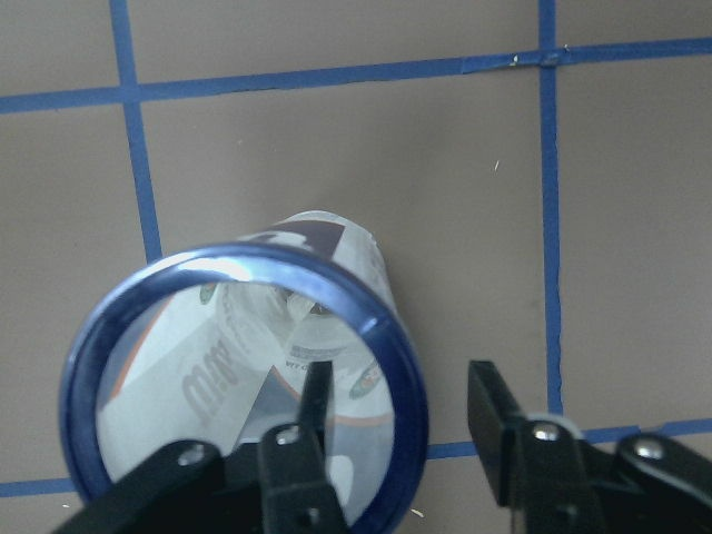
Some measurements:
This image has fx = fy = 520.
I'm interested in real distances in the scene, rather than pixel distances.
How distant is the point at (x=686, y=112) from the point at (x=51, y=366)? Reply in plain English.
Around 417 millimeters.
Is the point at (x=665, y=501) farther from the camera than the point at (x=686, y=112), or is it the other way around? Reply in plain English.
Probably the point at (x=686, y=112).
What is the true 3D distance from the point at (x=665, y=501) to the point at (x=576, y=329)? Reply in plain English.
About 247 millimeters apart.
I want to know how far the point at (x=561, y=452) is from the camera. Reply in plain English.
I'd say 104 millimeters.
From where this photo was taken, how far away is the point at (x=136, y=69)? Reply in plain English.
Its depth is about 299 millimeters.
